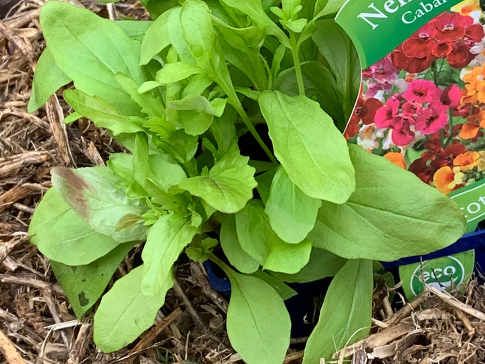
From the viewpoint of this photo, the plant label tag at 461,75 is forty-two centimetres away.
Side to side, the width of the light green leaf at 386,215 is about three centimetres.
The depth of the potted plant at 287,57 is forty-five centimetres.
